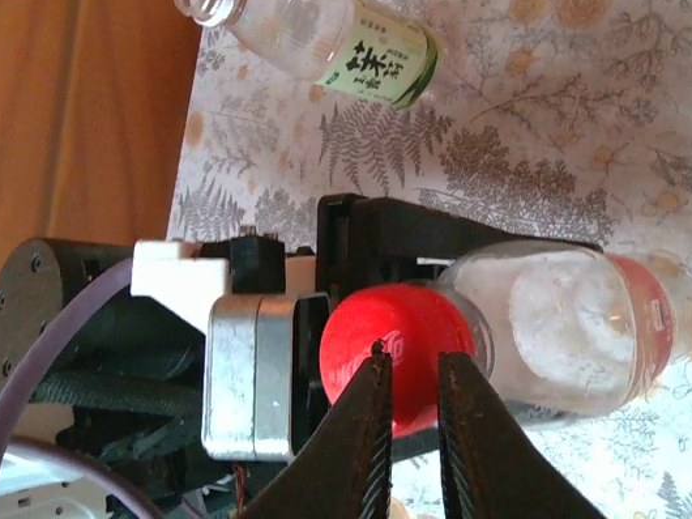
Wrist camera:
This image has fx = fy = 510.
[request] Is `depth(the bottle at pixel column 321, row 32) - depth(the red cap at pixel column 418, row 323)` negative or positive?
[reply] positive
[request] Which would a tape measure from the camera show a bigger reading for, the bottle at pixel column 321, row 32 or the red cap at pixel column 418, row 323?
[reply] the bottle
